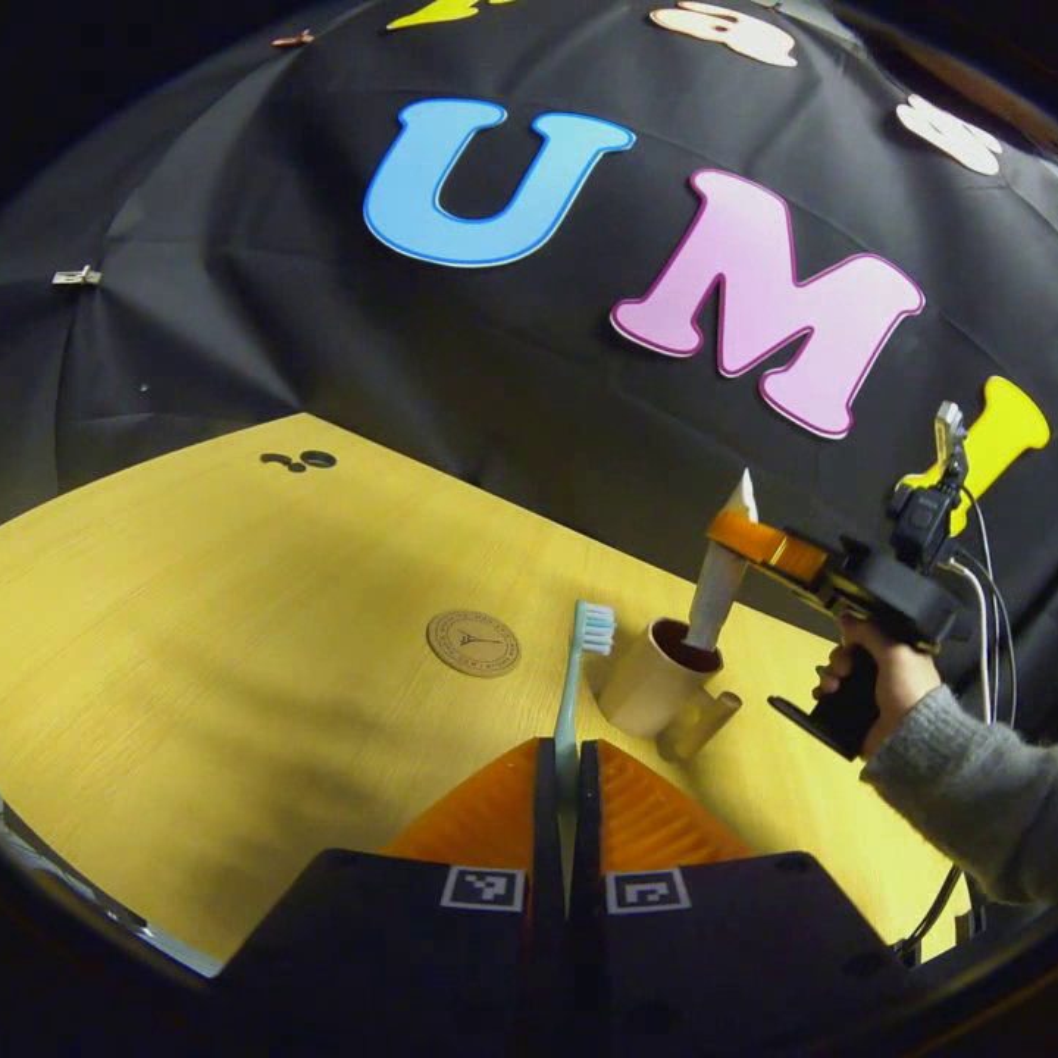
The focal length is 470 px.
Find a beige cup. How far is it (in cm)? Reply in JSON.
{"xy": [663, 670], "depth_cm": 35.9}
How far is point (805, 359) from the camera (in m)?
0.504
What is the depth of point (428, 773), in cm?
27.4
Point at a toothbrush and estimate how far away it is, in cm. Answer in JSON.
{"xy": [591, 641], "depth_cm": 17.1}
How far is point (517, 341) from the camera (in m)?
0.544
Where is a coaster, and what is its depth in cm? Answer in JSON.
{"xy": [473, 641], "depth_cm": 41.9}
